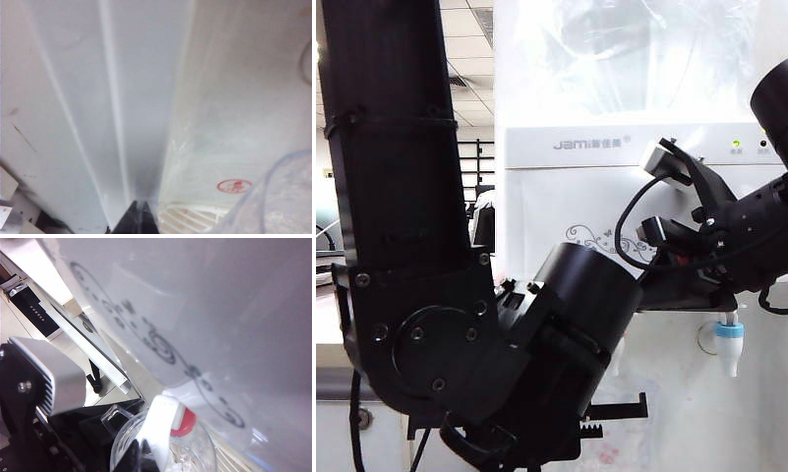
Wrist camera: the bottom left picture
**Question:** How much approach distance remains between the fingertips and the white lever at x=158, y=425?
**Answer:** The white lever at x=158, y=425: 8 mm.

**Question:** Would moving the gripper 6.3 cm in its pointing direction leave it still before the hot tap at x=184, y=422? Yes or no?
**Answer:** no

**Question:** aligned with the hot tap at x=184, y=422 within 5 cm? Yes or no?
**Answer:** yes

